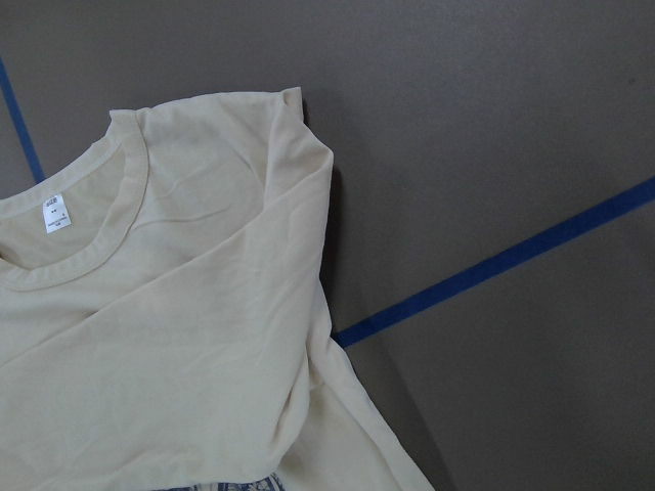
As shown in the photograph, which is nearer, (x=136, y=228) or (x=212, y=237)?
(x=212, y=237)

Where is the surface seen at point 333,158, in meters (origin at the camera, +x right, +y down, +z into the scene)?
(0.002, -0.049, 0.271)

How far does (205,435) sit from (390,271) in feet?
0.501

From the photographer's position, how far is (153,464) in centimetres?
30.7

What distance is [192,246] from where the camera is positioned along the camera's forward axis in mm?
311

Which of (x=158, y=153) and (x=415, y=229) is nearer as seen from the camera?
(x=415, y=229)

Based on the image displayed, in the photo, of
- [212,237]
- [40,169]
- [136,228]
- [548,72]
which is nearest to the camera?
[548,72]

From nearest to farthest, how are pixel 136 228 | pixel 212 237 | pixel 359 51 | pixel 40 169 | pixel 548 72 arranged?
1. pixel 548 72
2. pixel 359 51
3. pixel 212 237
4. pixel 136 228
5. pixel 40 169

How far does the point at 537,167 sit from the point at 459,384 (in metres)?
0.123

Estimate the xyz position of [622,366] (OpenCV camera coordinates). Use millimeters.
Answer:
(145, 61, 232)

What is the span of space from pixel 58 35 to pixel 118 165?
0.120 m

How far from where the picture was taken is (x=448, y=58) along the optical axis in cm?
26.6

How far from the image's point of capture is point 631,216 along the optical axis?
234 mm

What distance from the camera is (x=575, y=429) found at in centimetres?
23.8

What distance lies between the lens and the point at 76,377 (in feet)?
1.102

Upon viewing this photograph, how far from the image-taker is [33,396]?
35.0 cm

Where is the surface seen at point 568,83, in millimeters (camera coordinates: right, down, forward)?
(124, -83, 245)

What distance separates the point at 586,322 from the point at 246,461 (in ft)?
0.663

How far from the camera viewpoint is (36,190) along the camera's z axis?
0.361m

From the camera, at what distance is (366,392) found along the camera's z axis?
0.272 meters

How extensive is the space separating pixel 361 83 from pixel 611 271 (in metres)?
0.170

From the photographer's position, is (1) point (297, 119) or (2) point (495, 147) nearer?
(2) point (495, 147)

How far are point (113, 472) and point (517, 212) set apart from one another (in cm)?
30.5
